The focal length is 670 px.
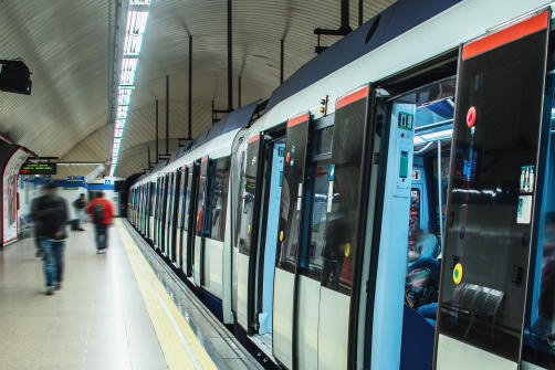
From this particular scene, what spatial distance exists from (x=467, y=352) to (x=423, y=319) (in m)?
2.24

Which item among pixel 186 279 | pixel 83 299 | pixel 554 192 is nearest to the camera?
pixel 554 192

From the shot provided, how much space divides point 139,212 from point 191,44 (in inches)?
538

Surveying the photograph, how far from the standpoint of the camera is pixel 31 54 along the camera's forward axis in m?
16.2

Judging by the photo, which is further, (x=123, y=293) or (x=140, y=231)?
(x=140, y=231)

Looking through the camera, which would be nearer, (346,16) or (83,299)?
(346,16)

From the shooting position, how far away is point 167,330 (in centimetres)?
780

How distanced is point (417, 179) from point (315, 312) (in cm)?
355

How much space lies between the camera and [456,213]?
106 inches

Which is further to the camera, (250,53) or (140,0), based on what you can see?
(250,53)

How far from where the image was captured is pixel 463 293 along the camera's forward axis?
256cm

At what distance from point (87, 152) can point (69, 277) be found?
3471cm

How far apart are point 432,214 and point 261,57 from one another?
57.9 ft

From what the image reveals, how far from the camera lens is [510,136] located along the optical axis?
238 centimetres

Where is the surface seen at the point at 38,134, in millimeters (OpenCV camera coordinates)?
(-8767, -1804, 26172)

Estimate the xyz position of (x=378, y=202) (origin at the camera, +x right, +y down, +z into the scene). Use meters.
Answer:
(0.58, 0.10, 3.77)

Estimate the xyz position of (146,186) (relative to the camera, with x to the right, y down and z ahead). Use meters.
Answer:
(-5.39, 0.10, 28.77)

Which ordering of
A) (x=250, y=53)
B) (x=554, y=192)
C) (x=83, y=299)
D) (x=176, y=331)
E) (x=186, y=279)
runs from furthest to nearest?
(x=250, y=53)
(x=186, y=279)
(x=83, y=299)
(x=176, y=331)
(x=554, y=192)

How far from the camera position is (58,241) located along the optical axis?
1097 centimetres

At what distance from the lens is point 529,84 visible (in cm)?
229

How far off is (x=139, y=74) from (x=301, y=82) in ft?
67.6

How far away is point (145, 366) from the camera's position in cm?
612

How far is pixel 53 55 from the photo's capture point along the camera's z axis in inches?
688
